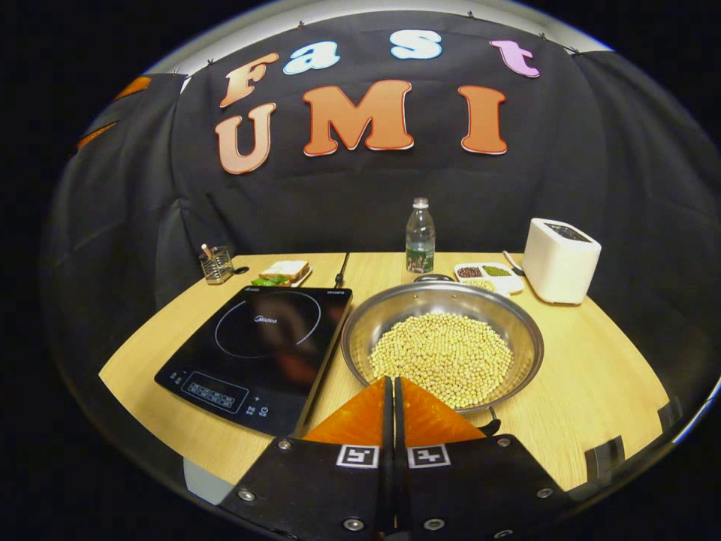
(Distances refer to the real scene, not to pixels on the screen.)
Q1. Measure the straight-line distance from point (408,236) to point (590,333).
A1. Just about 42.3 centimeters.

Q2. Measure the straight-line distance from point (533,386) to point (306,217).
A2. Just about 79.1 centimeters.

Q3. Measure the straight-line distance from point (217,149) to point (306,343).
A3. Just about 83.7 centimeters.

